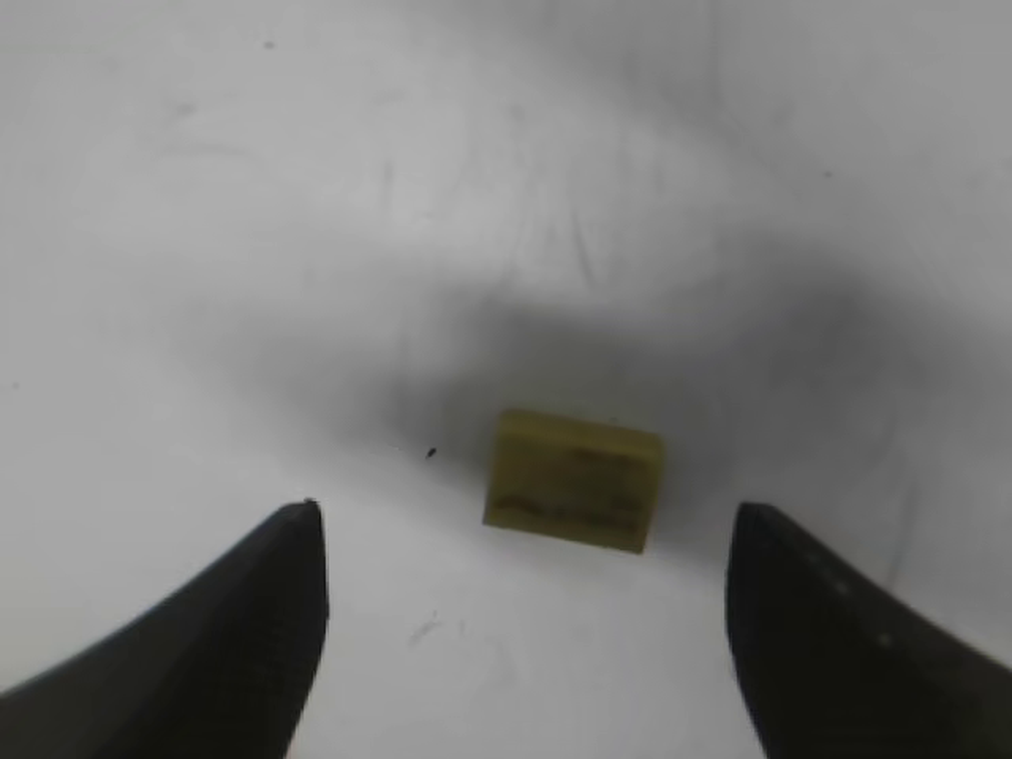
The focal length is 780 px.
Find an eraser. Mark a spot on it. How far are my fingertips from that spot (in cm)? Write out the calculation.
Where the fingertips would meet: at (523, 581), depth ≈ 12.0 cm
Eraser: at (573, 479), depth ≈ 14.5 cm
Ahead = object depth − fingertip depth = 14.5 − 12.0 = 2.5 cm
Right of the fingertips ≈ 1.0 cm
Down from the fingertips ≈ -1.2 cm
Straight-line distance = √(ahead² + right² + down²) = √(2.5² + 1.0² + (-1.2)²) = 2.9 cm
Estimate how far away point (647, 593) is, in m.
0.163
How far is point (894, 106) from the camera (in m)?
0.134
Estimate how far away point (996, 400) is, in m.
0.145
